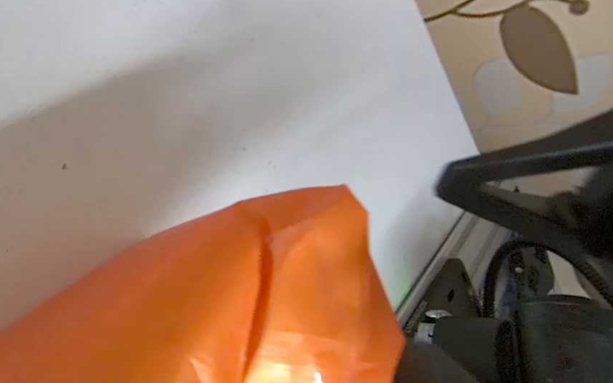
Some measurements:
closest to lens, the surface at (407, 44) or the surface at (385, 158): The surface at (385, 158).
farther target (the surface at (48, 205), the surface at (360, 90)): The surface at (360, 90).
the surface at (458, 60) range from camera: 0.696 meters.
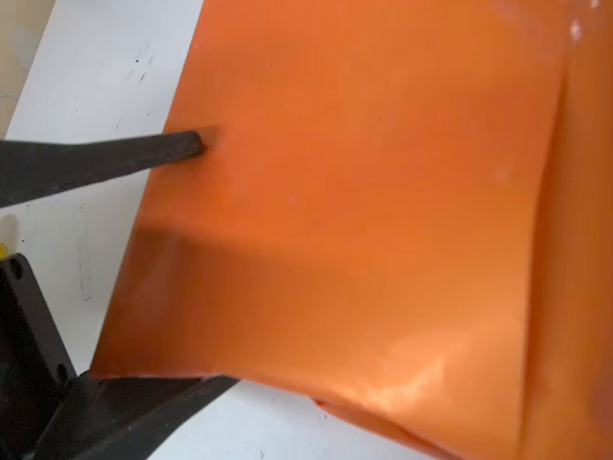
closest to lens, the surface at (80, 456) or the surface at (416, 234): The surface at (416, 234).
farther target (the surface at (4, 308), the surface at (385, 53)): The surface at (4, 308).
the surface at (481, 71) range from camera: 0.087 meters.
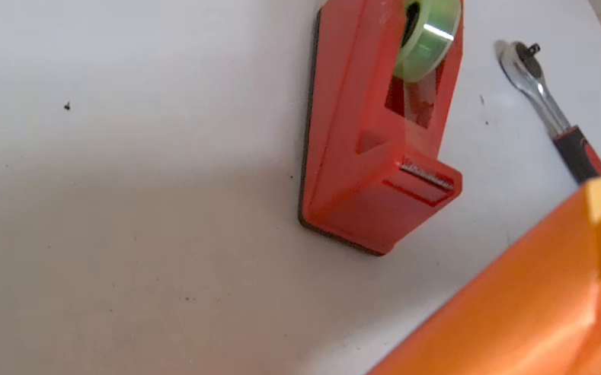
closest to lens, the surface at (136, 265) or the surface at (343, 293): The surface at (136, 265).
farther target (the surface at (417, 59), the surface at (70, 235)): The surface at (417, 59).
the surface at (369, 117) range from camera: 0.276 meters.
